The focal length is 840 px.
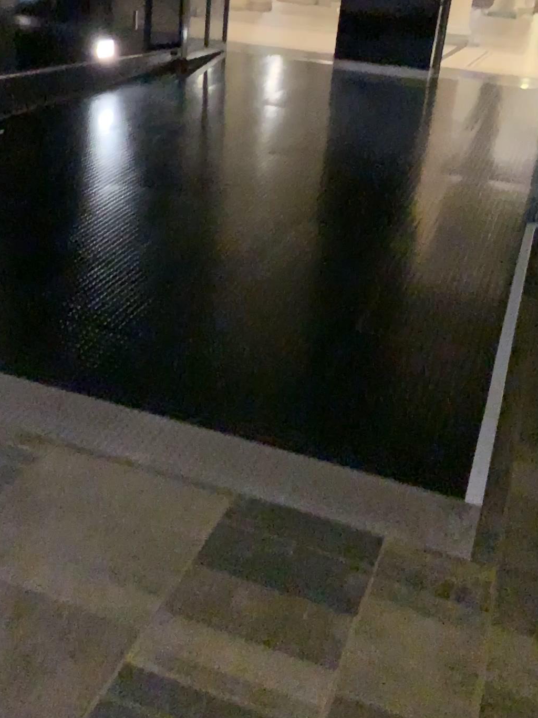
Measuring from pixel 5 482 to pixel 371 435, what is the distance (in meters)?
1.18

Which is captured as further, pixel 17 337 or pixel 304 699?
pixel 17 337

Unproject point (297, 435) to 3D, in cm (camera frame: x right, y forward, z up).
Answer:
(9, 281, -25)

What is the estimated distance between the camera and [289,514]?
2.46m

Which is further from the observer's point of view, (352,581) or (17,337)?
(17,337)

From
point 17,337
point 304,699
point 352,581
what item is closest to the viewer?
point 304,699

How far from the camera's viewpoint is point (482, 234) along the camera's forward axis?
465 cm

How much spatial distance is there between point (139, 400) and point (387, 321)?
1219 millimetres

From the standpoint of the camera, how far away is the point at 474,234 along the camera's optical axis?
4.64 m

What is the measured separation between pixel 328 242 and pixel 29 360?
177cm

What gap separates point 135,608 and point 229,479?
60 centimetres

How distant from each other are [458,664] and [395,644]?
15 cm

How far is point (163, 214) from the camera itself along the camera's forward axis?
4.38 metres

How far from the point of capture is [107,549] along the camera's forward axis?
7.38 feet

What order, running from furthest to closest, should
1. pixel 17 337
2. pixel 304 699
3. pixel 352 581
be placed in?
pixel 17 337 → pixel 352 581 → pixel 304 699

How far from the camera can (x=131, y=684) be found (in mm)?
1873

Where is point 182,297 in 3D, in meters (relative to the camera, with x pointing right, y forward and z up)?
(-0.37, 3.61, 0.27)

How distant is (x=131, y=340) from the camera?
3.28 meters

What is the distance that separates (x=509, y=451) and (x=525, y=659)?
964mm

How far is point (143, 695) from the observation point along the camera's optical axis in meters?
1.85

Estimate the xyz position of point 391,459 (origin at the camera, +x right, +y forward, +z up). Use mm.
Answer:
(393, 2741, -320)

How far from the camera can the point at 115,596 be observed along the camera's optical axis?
210 centimetres
